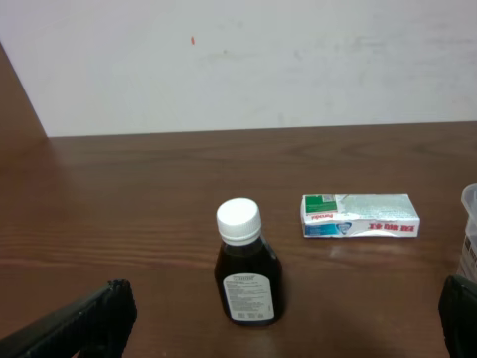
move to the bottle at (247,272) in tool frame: Left by 2.2 centimetres, then down by 9.1 centimetres, then forward by 10.9 centimetres.
